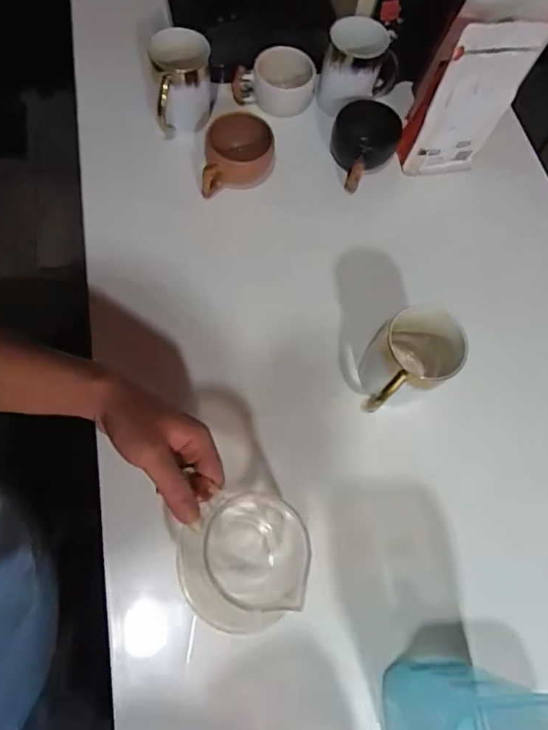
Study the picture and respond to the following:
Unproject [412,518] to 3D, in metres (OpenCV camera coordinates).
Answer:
(0.125, 0.137, 0.503)

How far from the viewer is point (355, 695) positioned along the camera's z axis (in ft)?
1.57

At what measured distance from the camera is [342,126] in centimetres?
60.6

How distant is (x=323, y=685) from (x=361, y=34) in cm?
70.8

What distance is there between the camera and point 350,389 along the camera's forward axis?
0.58 meters

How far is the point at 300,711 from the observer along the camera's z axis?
1.554ft

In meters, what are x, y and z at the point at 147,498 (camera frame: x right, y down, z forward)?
(-0.118, 0.119, 0.480)

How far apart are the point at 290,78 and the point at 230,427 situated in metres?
0.48

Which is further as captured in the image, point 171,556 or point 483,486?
point 483,486

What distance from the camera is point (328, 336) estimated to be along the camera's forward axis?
58.0cm

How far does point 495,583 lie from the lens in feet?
1.88

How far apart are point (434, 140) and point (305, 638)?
1.812ft

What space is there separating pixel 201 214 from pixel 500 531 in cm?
51.9

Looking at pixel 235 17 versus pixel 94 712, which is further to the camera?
pixel 235 17

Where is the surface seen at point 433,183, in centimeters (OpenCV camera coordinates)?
(20.3, -23.7, 64.6)

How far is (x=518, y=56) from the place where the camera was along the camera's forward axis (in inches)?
20.34

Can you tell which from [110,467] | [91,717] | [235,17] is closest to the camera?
[110,467]

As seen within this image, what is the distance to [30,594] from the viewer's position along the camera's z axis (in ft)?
1.30

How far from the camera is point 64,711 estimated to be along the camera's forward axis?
535 mm

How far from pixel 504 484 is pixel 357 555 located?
0.20 m

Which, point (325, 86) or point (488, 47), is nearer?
point (488, 47)

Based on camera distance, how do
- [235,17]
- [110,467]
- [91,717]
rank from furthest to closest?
[235,17] → [91,717] → [110,467]

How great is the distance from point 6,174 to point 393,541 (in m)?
1.72
